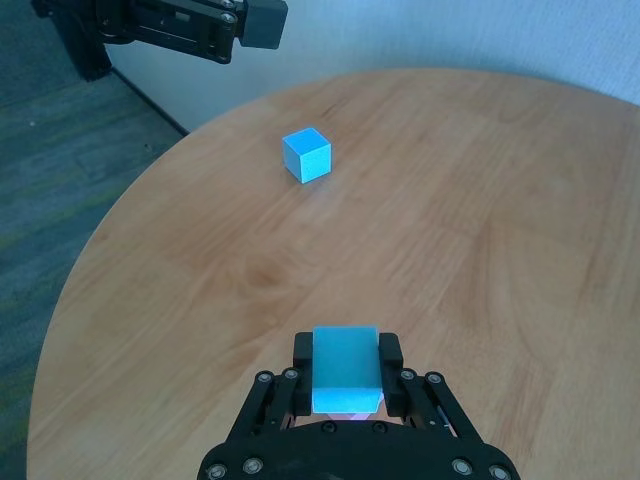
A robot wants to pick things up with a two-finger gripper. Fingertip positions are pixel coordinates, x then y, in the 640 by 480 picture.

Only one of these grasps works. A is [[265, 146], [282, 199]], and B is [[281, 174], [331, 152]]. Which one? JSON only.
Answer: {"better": "B", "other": "slips"}

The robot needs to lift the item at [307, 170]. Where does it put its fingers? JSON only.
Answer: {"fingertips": [[264, 172], [347, 152]]}

